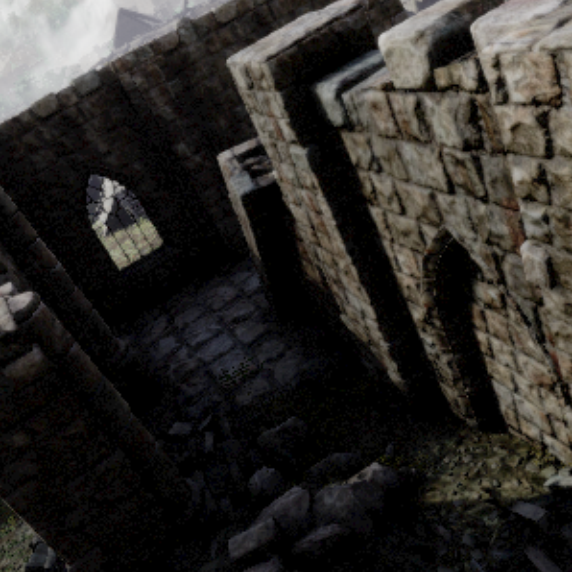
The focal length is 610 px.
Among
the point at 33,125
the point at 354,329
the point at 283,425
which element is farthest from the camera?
the point at 33,125

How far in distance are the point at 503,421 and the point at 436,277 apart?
2.54m

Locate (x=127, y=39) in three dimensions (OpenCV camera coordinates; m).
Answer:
(-17.08, -26.52, 67.41)

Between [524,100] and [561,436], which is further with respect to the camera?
[561,436]

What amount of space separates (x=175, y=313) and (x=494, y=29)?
44.4ft

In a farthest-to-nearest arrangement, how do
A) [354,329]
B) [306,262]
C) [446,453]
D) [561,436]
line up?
1. [306,262]
2. [354,329]
3. [446,453]
4. [561,436]

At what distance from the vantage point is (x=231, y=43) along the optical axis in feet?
54.2

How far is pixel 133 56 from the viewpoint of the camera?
15424mm

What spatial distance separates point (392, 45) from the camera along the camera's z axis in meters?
4.97

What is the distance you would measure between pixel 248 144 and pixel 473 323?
18.3ft

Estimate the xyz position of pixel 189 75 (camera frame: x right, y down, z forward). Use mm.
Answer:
(-2534, -5480, 16334)

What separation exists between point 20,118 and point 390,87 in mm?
12353

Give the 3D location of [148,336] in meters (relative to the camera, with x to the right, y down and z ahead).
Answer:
(-3.61, 1.37, 16.11)

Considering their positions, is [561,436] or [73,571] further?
[73,571]

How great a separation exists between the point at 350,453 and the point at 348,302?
2178 mm

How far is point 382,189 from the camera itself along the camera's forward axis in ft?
21.9

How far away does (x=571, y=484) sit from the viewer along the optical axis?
637 centimetres

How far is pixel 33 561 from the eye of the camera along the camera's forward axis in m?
9.77

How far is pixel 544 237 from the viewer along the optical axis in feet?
13.4

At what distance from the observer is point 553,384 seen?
230 inches

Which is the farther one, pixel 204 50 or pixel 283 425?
pixel 204 50

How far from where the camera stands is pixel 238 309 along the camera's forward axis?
49.9 feet

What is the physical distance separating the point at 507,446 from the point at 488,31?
18.3ft
